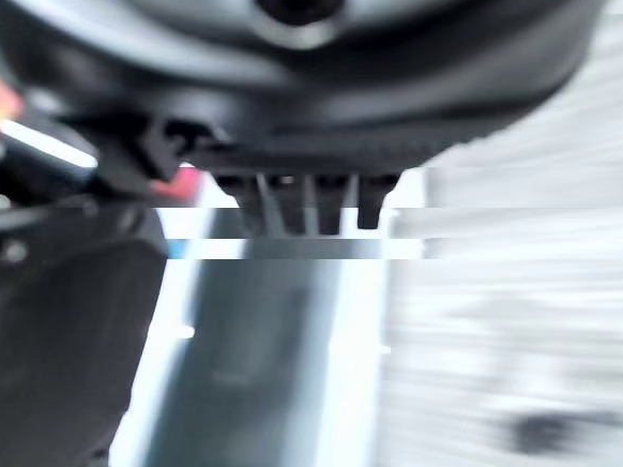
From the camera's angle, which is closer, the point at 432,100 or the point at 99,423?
the point at 432,100

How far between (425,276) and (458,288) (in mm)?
73

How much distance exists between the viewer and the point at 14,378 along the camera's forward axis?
12.4 centimetres

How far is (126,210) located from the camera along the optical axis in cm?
14.9

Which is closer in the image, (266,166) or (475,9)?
(475,9)

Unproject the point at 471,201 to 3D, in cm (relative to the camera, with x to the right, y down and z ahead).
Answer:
(35.8, -7.0, 71.1)

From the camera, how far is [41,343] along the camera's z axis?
0.435ft

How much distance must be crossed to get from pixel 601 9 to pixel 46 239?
0.543ft

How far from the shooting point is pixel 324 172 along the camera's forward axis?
85 millimetres

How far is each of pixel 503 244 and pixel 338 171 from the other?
687 mm

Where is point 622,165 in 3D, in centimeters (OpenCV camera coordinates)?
(53.7, -11.7, 53.8)

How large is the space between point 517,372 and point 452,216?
0.34m

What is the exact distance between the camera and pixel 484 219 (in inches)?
26.97

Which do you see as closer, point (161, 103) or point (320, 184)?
point (161, 103)

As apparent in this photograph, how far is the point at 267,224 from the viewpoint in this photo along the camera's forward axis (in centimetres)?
12.1

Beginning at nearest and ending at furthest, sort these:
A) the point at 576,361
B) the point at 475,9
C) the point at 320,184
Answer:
the point at 475,9, the point at 320,184, the point at 576,361

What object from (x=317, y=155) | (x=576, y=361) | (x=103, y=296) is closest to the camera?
(x=317, y=155)

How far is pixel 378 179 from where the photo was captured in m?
0.10

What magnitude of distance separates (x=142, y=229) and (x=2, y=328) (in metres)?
0.07

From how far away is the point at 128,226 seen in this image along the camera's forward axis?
6.14 inches

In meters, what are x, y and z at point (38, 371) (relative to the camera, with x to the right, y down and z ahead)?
(-0.111, 0.056, 0.133)

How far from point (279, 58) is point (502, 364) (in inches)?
28.70

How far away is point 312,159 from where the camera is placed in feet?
0.24
